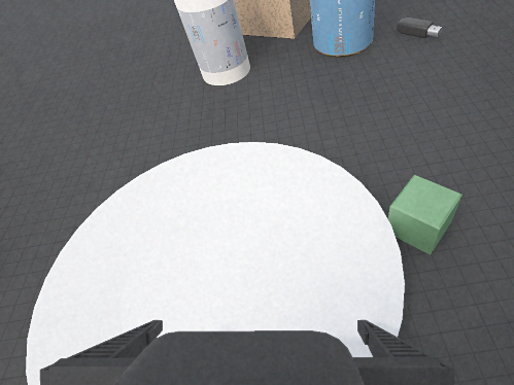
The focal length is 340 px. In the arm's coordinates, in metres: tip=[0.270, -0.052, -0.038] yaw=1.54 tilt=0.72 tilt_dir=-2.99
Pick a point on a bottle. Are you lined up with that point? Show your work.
Bottle: at (210, 21)
Going straight down, the gripper lands at: (276, 350)
Error right in the image ≈ -0.055 m
Error up in the image ≈ 0.280 m
Image right, in the arm's axes = (cos(yaw), sin(yaw)) = (cos(1.54), sin(1.54)) = (0.031, 1.000)
Image up, in the arm's axes = (-sin(yaw), cos(yaw)) = (-1.000, 0.031)
Move = error right × image right + error up × image up = -0.055 × (0.031, 1.000) + 0.280 × (-1.000, 0.031) = (-0.282, -0.046) m
Target = tip + move = (0.270, -0.052) + (-0.282, -0.046) = (-0.012, -0.098) m
Distance to move = √((-0.282)² + (-0.046)²) = 0.286 m
Lined up (within 0.02 m)? 0.286 ≥ 0.02, so no
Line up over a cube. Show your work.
Cube: at (422, 213)
Going straight down, the gripper lands at: (276, 350)
Error right in the image ≈ 0.090 m
Error up in the image ≈ 0.065 m
Image right, in the arm's axes = (cos(yaw), sin(yaw)) = (cos(1.54), sin(1.54)) = (0.031, 1.000)
Image up, in the arm's axes = (-sin(yaw), cos(yaw)) = (-1.000, 0.031)
Move = error right × image right + error up × image up = 0.090 × (0.031, 1.000) + 0.065 × (-1.000, 0.031) = (-0.062, 0.092) m
Target = tip + move = (0.270, -0.052) + (-0.062, 0.092) = (0.208, 0.040) m
Distance to move = √((-0.062)² + 0.092²) = 0.111 m
Already lined up (within 0.02 m)? 0.111 ≥ 0.02, so no
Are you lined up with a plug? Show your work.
Plug: at (418, 28)
Going straight down, the gripper lands at: (276, 350)
Error right in the image ≈ 0.151 m
Error up in the image ≈ 0.321 m
Image right, in the arm's axes = (cos(yaw), sin(yaw)) = (cos(1.54), sin(1.54)) = (0.031, 1.000)
Image up, in the arm's axes = (-sin(yaw), cos(yaw)) = (-1.000, 0.031)
Move = error right × image right + error up × image up = 0.151 × (0.031, 1.000) + 0.321 × (-1.000, 0.031) = (-0.316, 0.161) m
Target = tip + move = (0.270, -0.052) + (-0.316, 0.161) = (-0.046, 0.109) m
Distance to move = √((-0.316)² + 0.161²) = 0.355 m
Lined up (within 0.02 m)? 0.355 ≥ 0.02, so no
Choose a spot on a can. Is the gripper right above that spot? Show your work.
Can: at (342, 6)
Going straight down, the gripper lands at: (276, 350)
Error right in the image ≈ 0.069 m
Error up in the image ≈ 0.299 m
Image right, in the arm's axes = (cos(yaw), sin(yaw)) = (cos(1.54), sin(1.54)) = (0.031, 1.000)
Image up, in the arm's axes = (-sin(yaw), cos(yaw)) = (-1.000, 0.031)
Move = error right × image right + error up × image up = 0.069 × (0.031, 1.000) + 0.299 × (-1.000, 0.031) = (-0.297, 0.078) m
Target = tip + move = (0.270, -0.052) + (-0.297, 0.078) = (-0.027, 0.026) m
Distance to move = √((-0.297)² + 0.078²) = 0.307 m
Lined up (within 0.02 m)? 0.307 ≥ 0.02, so no
